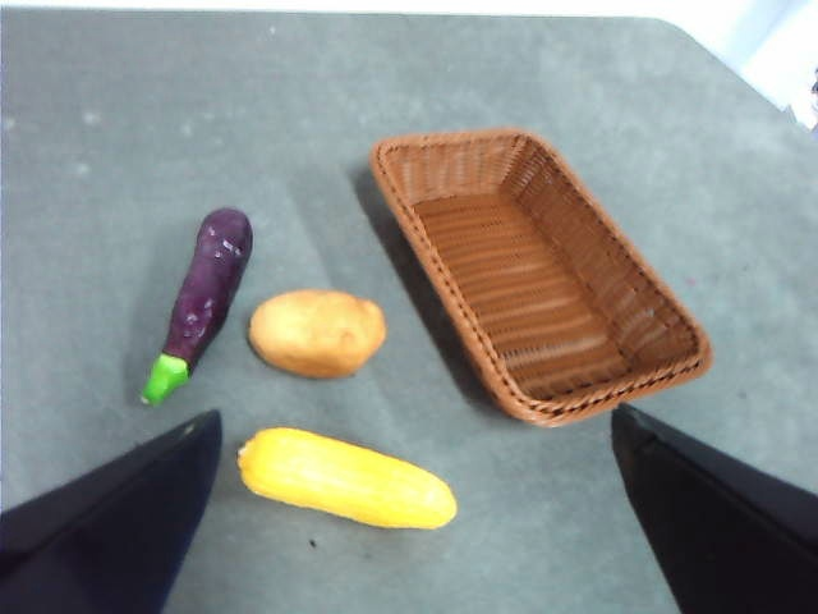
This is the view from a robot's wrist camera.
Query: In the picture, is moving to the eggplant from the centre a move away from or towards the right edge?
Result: Away from.
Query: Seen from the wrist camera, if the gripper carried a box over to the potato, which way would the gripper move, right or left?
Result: Left.
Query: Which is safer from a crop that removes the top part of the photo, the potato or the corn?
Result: The corn.
